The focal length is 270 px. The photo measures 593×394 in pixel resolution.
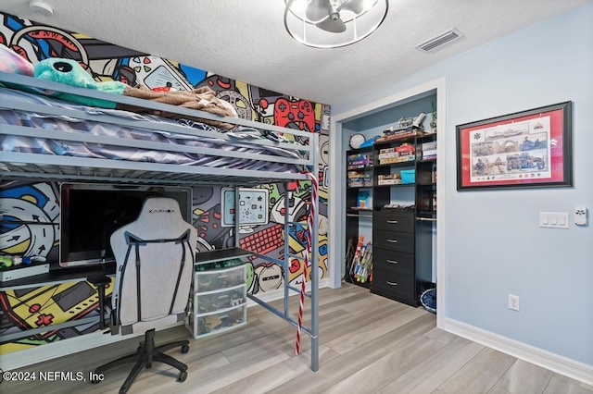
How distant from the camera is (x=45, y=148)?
43.6 inches

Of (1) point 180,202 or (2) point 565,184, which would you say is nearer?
(2) point 565,184

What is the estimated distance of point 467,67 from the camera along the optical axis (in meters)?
2.35

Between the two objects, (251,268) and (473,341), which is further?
(251,268)

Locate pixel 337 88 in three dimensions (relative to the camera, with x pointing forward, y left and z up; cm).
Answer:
(315, -48, 128)

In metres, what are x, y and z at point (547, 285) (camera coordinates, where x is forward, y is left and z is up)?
(1.92, -1.78, -0.63)

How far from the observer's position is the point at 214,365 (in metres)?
1.89

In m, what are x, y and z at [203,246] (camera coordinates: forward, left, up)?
(2.71, 0.94, -0.50)

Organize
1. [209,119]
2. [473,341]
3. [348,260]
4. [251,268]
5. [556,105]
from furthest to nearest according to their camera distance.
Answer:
[348,260] → [251,268] → [473,341] → [556,105] → [209,119]

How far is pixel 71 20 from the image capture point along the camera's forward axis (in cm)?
198

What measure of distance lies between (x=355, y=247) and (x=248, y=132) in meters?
2.79

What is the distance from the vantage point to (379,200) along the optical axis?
3.44 meters

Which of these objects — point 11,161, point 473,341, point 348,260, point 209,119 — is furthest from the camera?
point 348,260

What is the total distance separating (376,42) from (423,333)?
2513 millimetres

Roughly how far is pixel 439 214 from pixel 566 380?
136 cm

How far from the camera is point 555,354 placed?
1.86m

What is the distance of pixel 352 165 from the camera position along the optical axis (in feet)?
12.4

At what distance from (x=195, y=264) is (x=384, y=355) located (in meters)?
1.63

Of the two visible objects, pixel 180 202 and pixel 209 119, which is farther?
pixel 180 202

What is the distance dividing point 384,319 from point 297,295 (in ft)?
3.64

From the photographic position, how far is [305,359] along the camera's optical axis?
1.97m

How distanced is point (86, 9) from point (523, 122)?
10.7 ft

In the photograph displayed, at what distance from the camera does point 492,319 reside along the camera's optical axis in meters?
2.18
